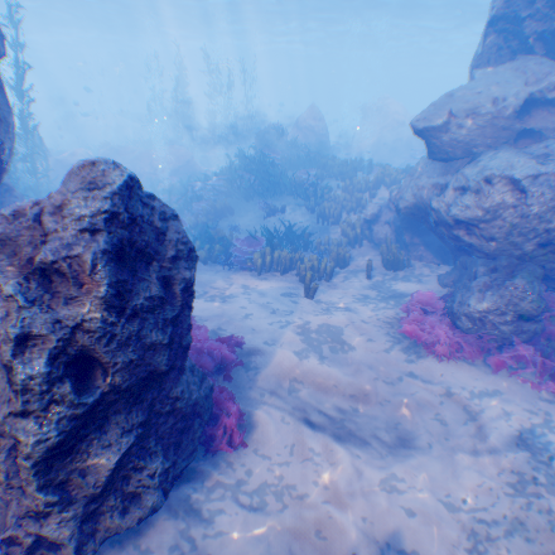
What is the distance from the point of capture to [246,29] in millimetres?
48798

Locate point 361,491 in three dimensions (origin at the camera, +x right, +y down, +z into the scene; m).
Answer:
(1.19, 3.03, 5.49)

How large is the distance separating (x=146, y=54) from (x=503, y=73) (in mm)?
79247

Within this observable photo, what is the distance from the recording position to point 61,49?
242 feet

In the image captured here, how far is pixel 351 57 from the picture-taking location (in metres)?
67.4

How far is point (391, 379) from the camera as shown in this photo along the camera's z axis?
7.43m

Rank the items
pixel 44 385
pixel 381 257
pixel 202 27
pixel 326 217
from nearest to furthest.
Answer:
pixel 44 385 → pixel 381 257 → pixel 326 217 → pixel 202 27

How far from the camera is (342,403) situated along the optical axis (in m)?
6.83

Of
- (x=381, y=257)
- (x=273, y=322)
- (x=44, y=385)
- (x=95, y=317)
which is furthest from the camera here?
(x=381, y=257)

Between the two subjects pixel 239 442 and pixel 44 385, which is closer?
pixel 44 385

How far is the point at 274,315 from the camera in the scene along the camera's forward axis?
9.06m

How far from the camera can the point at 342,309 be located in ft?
31.3

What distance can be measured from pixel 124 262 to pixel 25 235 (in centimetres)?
91

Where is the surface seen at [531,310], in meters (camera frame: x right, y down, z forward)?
(5.00, 0.68, 7.84)

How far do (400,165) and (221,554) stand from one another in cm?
2682

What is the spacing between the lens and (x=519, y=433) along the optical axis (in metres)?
6.46

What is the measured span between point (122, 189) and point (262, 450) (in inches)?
162

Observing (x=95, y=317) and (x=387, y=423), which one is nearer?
(x=95, y=317)

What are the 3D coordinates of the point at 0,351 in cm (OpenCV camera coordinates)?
(-233, 63, 340)

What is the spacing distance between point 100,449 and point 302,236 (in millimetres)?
10807

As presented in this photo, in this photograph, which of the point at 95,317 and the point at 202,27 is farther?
the point at 202,27

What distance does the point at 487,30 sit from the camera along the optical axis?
11.3 metres

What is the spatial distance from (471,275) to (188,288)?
713 centimetres
